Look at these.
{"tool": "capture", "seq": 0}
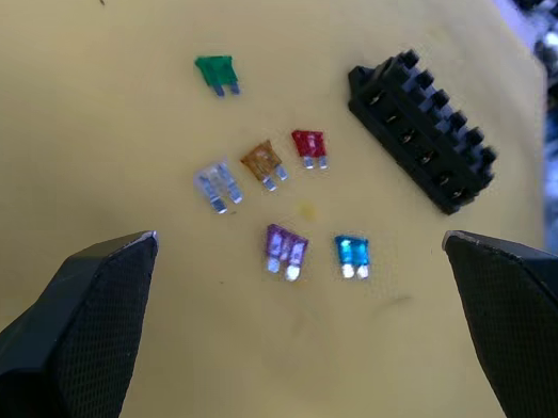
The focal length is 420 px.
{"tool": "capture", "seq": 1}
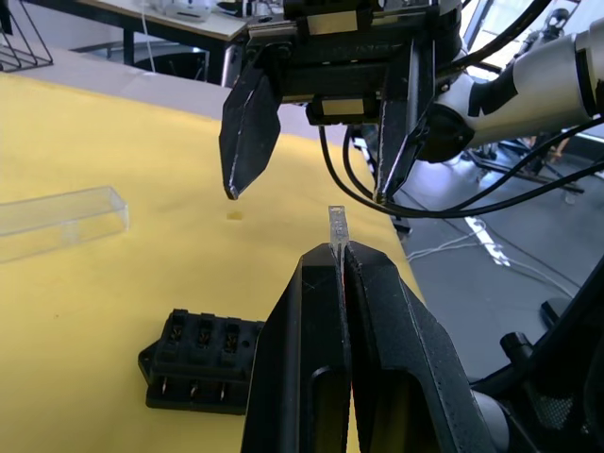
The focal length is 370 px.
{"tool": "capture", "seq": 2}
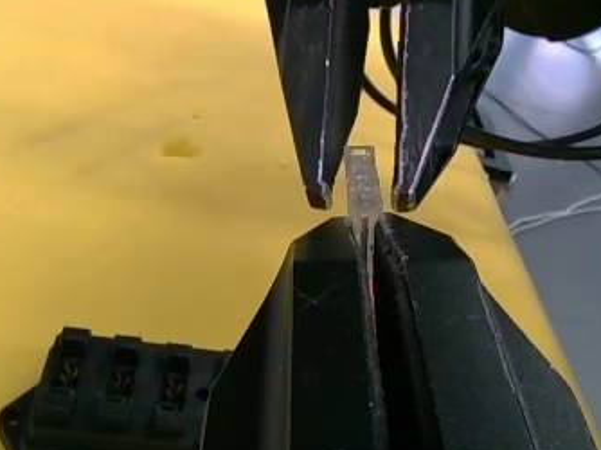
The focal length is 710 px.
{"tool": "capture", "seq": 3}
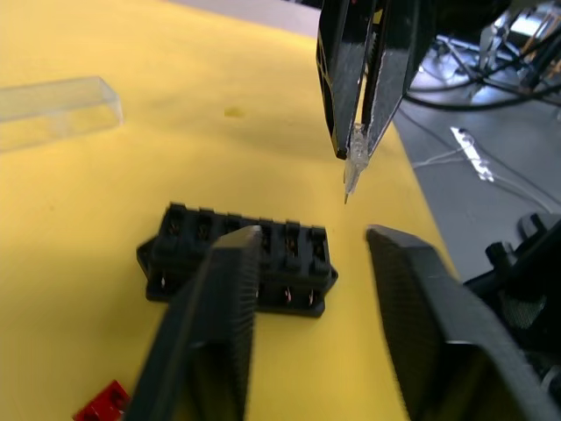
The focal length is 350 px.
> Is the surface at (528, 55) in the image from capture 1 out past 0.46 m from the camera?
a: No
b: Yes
a
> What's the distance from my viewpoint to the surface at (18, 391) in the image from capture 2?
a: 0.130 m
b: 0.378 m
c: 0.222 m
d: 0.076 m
c
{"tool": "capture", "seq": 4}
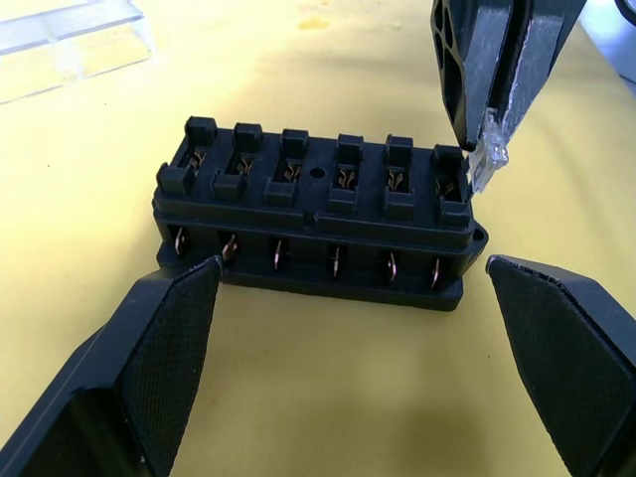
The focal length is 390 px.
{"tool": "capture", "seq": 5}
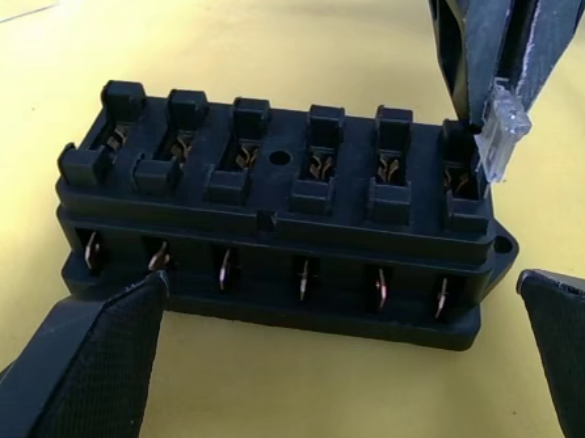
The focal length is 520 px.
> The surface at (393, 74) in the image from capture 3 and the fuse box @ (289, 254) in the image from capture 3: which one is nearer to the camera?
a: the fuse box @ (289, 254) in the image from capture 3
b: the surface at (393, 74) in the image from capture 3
b
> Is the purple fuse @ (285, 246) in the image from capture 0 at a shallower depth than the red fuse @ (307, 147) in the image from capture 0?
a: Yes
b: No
a
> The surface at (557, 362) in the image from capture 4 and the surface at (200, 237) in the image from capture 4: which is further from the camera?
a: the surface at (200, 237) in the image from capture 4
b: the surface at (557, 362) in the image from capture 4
a
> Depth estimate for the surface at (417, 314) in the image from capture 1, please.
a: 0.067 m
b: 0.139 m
a
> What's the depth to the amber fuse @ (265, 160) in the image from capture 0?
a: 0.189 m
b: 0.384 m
a
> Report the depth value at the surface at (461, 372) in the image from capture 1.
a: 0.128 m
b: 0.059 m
b
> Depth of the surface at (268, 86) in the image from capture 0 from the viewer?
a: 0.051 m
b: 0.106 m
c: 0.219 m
c
